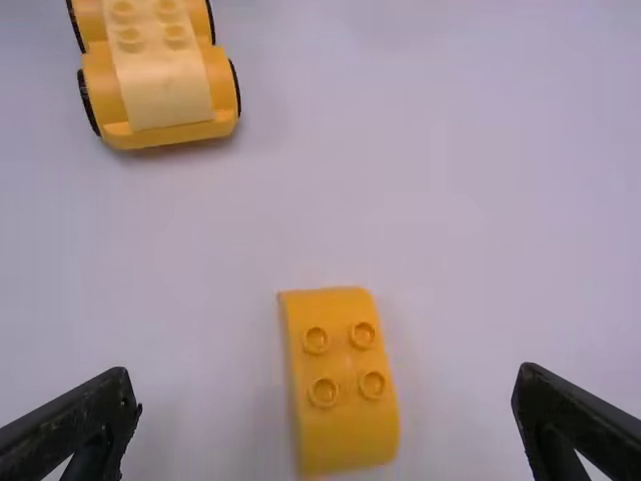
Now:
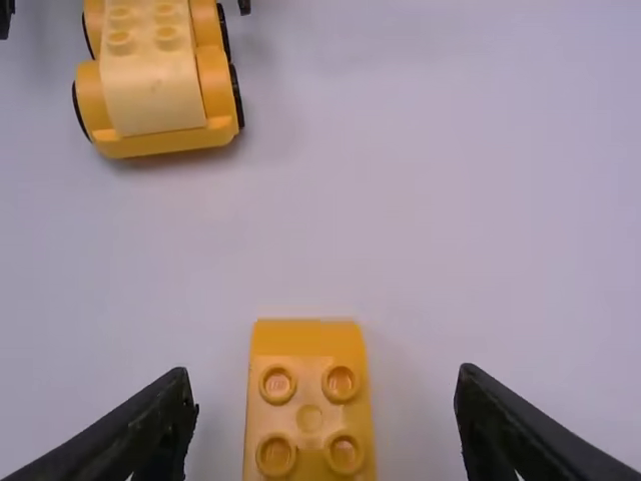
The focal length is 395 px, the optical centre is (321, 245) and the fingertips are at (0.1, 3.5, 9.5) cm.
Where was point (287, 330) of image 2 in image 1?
[314, 298]
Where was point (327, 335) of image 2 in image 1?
[346, 300]
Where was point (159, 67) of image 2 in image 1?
[171, 66]
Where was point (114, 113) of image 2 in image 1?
[131, 110]
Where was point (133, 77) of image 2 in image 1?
[148, 76]
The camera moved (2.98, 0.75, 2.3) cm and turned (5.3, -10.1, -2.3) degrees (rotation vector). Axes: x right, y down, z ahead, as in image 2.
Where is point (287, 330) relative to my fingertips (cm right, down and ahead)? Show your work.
Same point in image 1: (314, 298)
Lens distortion: small
Without the rotation = (314, 298) rotated by (-5.3, 10.1, 2.3) degrees = (382, 338)
Parallax in x = 382 - 287 = 95 px
Pixels from centre = 382 - 321 = 61 px
Depth = (focal length × move right - pixels from centre × move ahead) / parallax = (395 × 2.98 - 61 × 2.3) / 95 = (1177.1 - 140.3) / 95 = 1036.8 / 95 = 10.9 cm
Right of the camera = (x - centre x) × depth / focal length = (287 - 321) × 10.9 / 395 = -0.9 cm
Down from the camera = (y - centre y) × depth / focal length = (330 - 245) × 10.9 / 395 = 2.3 cm
From the fingertips = (right, down, depth) - fingertips = (-0.9, 2.3, 10.9) - (0.1, 3.5, 9.5) = (-1.0, -1.2, 1.4) cm
Between the fingers? no
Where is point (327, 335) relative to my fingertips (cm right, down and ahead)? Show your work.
Same point in image 1: (346, 300)
Lens distortion: small
Without the rotation = (346, 300) rotated by (-5.3, 10.1, 2.3) degrees = (415, 342)
Parallax in x = 415 - 327 = 88 px
Pixels from centre = 415 - 321 = 94 px
Depth = (focal length × move right - pixels from centre × move ahead) / parallax = (395 × 2.98 - 94 × 2.3) / 88 = (1177.1 - 216.2) / 88 = 960.9 / 88 = 10.9 cm
Right of the camera = (x - centre x) × depth / focal length = (327 - 321) × 10.9 / 395 = 0.2 cm
Down from the camera = (y - centre y) × depth / focal length = (335 - 245) × 10.9 / 395 = 2.5 cm
From the fingertips = (right, down, depth) - fingertips = (0.2, 2.5, 10.9) - (0.1, 3.5, 9.5) = (0.1, -1.0, 1.4) cm
Between the fingers? no
